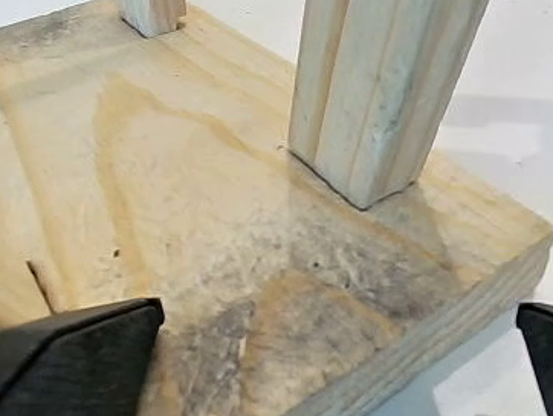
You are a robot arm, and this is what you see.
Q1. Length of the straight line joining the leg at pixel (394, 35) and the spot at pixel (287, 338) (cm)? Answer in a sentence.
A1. The segment joining the leg at pixel (394, 35) and the spot at pixel (287, 338) has a length of 6.7 centimeters.

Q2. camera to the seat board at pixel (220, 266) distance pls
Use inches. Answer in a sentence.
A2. From the viewpoint of this photo, the seat board at pixel (220, 266) is 4.4 inches away.

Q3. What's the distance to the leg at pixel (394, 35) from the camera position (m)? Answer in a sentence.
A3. The distance from the camera to the leg at pixel (394, 35) is 0.102 meters.

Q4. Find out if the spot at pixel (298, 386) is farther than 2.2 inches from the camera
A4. yes

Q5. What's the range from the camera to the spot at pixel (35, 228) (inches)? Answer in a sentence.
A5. The range from the camera to the spot at pixel (35, 228) is 5.2 inches.

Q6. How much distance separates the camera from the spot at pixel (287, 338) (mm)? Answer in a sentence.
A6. The z-distance from the camera to the spot at pixel (287, 338) is 94 millimeters.

